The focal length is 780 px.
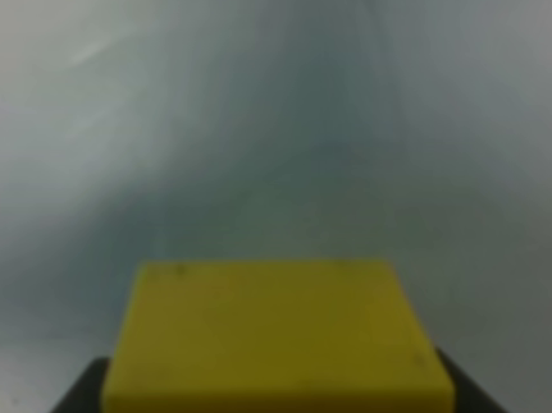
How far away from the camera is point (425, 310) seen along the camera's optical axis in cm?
17.7

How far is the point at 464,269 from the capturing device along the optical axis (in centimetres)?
17.6

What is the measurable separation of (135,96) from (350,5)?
50 millimetres

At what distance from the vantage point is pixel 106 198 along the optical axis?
0.170 metres

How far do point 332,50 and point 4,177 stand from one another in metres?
0.076

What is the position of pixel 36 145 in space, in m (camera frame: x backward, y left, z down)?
(-0.167, 0.052, -0.013)

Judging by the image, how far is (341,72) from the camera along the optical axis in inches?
6.62

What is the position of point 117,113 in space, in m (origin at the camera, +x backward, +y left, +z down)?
(-0.167, 0.034, -0.020)

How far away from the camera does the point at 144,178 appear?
0.170m

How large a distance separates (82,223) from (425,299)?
0.078 m

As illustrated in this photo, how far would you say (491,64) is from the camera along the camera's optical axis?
16.9 centimetres

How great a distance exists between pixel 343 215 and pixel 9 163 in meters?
0.074

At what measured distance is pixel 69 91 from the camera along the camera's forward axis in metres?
0.165

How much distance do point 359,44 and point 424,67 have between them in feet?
0.049

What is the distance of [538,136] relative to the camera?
172mm

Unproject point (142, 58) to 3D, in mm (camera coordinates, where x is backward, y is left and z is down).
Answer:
(-165, 28, -32)

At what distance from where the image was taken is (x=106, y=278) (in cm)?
17.2

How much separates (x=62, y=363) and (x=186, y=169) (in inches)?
2.07
